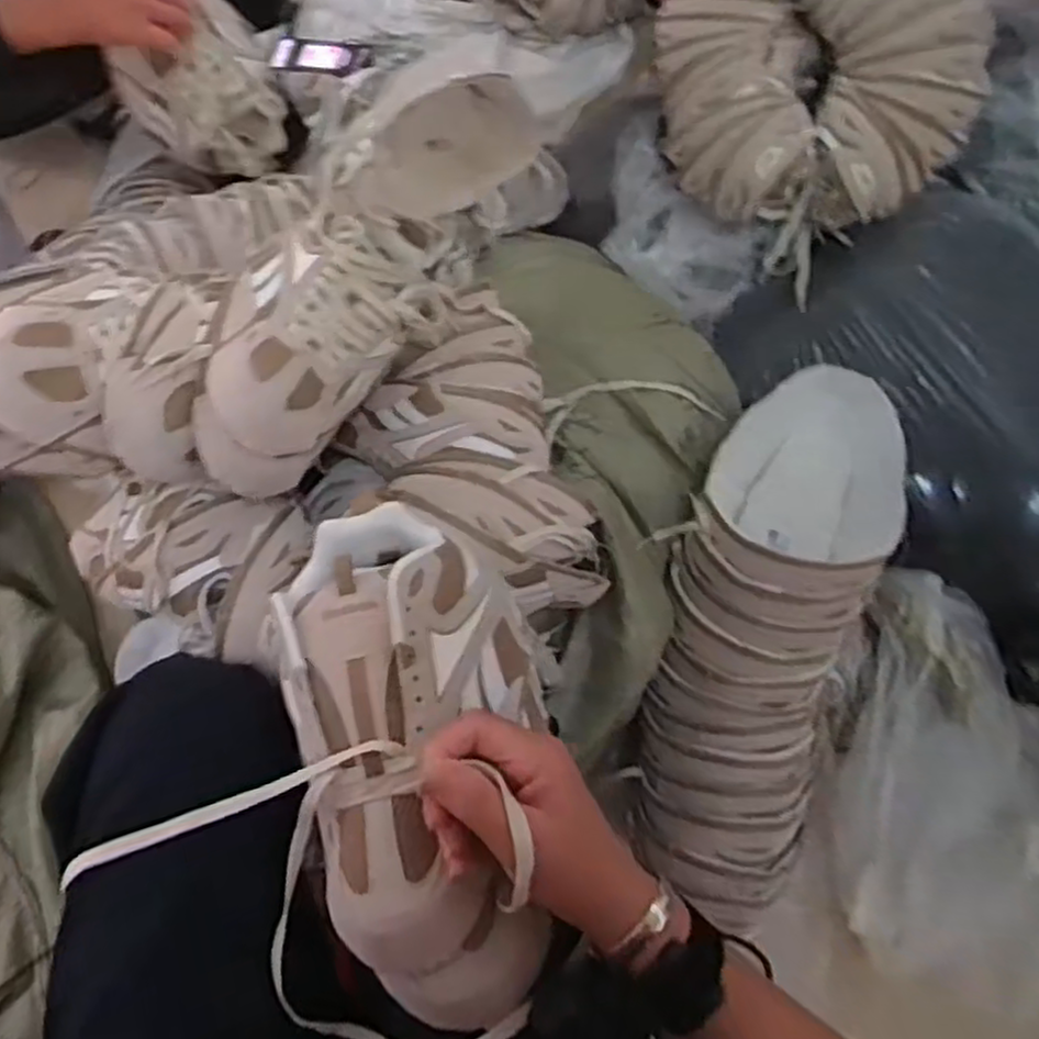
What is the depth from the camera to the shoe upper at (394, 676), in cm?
45.6
